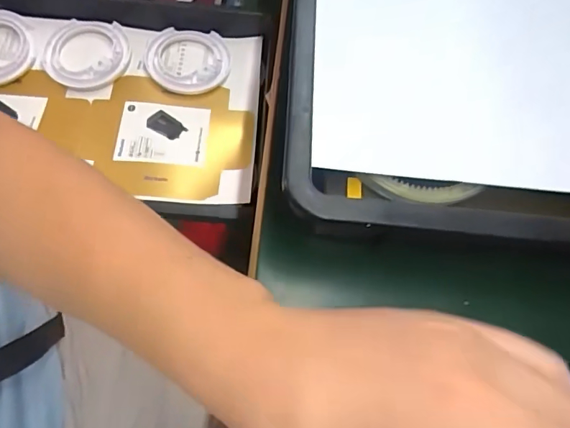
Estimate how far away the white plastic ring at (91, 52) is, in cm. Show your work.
Endpoints: (43, 56), (130, 56)
True span ≈ 13.8 cm
Span in the image = 130 - 43 = 87 px
Focal length ≈ 450 px
Distance from the camera = focal length × true span / span in the image = 450 × 13.8 / 87 = 71.4 cm
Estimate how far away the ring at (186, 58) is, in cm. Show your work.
Endpoints: (143, 62), (230, 62)
True span ≈ 13.9 cm
Span in the image = 230 - 143 = 87 px
Distance from the camera = focal length × true span / span in the image = 450 × 13.9 / 87 = 71.9 cm
